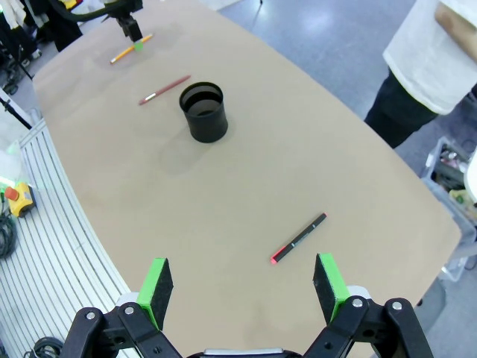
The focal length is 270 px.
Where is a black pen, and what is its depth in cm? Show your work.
Pixel: (298, 239)
Edge pixels: (271, 262), (326, 214)
Size in the image = sqrt((326 - 271)^2 + (262 - 214)^2) = 73 px
True size ≈ 13.4 cm
Distance = focal length * true size / size in the image = 270 * 13.4 / 73 = 49.6 cm
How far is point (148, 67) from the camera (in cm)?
64.8
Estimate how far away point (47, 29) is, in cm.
127.7
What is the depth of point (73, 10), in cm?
225.1
